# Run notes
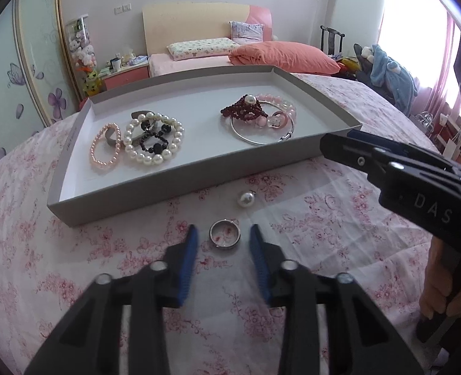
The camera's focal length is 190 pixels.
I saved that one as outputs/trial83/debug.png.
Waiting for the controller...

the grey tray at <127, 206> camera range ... 12.8 cm
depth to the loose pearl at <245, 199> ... 13.8 cm
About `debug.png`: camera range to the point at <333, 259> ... 11.8 cm
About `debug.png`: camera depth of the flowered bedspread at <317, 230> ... 13.3 cm
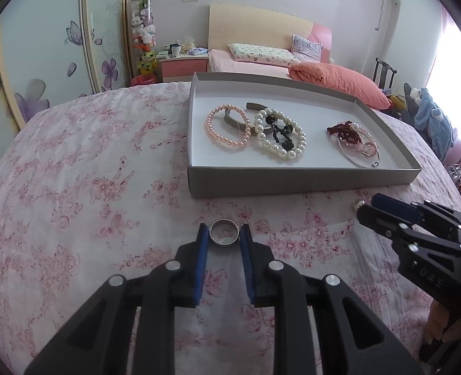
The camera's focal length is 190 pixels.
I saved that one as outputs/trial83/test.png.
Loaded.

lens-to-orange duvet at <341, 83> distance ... 89.9 cm
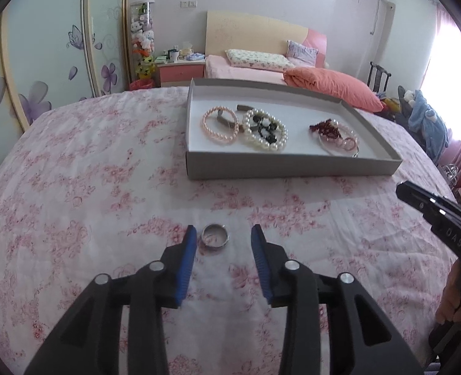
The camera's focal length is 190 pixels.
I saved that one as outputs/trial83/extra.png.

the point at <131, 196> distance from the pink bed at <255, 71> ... 164.5 cm
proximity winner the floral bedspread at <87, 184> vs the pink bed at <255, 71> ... the floral bedspread
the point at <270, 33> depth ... 152.6 cm
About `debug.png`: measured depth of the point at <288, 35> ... 189.0 cm
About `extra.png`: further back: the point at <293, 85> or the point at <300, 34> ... the point at <300, 34>
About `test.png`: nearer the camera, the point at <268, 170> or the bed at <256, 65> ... the point at <268, 170>
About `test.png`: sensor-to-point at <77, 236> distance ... 10.9 cm
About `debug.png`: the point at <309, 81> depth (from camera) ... 34.4 cm
